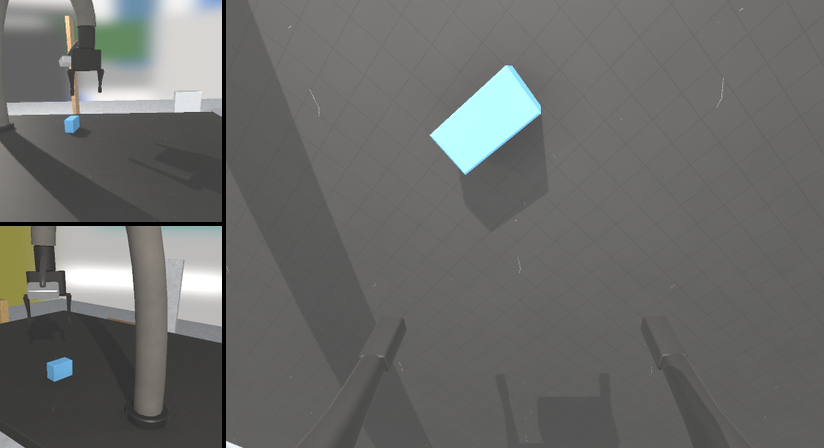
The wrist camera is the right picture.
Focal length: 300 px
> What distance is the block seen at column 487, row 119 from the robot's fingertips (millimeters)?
It measures 114 mm.
